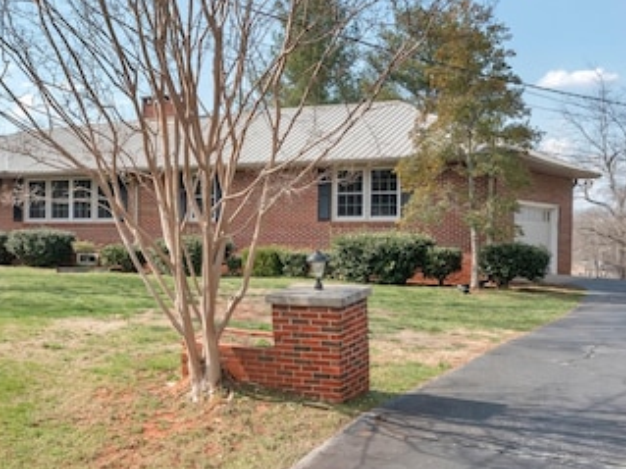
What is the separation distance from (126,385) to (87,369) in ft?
2.34

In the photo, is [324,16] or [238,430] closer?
[238,430]

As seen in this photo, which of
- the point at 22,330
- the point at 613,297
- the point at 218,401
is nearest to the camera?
the point at 218,401

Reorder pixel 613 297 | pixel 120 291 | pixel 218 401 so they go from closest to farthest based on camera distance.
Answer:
pixel 218 401
pixel 120 291
pixel 613 297

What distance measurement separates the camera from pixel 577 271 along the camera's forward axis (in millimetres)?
56012

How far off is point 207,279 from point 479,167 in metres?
12.3

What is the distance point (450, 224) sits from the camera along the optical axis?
66.0 ft

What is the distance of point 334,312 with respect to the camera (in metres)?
7.07

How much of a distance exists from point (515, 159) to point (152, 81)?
41.7 ft

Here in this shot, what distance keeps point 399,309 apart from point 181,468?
27.6 ft

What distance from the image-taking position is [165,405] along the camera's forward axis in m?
6.96

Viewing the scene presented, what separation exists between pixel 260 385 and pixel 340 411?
2.50ft

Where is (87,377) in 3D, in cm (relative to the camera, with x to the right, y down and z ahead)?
(-204, 130, 774)

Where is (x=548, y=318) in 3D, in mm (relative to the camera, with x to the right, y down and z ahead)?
(3553, 1286, 13486)

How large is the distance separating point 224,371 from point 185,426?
36.5 inches

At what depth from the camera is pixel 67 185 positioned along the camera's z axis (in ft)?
84.1

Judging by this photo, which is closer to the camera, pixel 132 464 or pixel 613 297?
pixel 132 464

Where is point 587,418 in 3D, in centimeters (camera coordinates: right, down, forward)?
(212, 144, 691)

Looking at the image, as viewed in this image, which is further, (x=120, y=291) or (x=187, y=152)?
(x=120, y=291)

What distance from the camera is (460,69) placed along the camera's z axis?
17.7m

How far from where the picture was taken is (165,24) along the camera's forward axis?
646 centimetres

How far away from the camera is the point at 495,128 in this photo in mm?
18059

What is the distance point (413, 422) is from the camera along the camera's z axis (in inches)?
262
